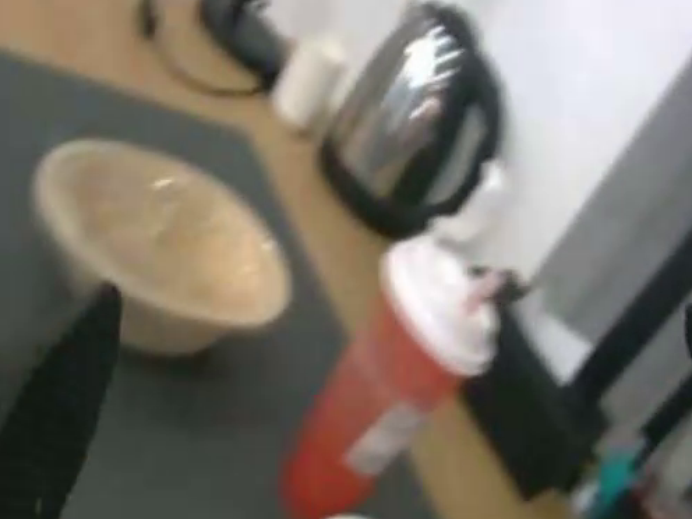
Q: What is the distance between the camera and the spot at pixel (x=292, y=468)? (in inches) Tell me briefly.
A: Approximately 21.0 inches.
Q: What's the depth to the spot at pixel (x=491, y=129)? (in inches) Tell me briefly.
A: Depth: 34.4 inches.
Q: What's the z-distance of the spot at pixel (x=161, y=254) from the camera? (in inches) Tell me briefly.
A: That's 22.7 inches.
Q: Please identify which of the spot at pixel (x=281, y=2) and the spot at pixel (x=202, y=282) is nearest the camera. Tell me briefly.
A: That would be the spot at pixel (x=202, y=282).
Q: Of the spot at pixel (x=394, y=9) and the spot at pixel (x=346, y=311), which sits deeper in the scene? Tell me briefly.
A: Looks like the spot at pixel (x=394, y=9).
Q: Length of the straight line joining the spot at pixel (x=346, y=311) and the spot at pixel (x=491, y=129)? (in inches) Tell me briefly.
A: Around 10.7 inches, point to point.
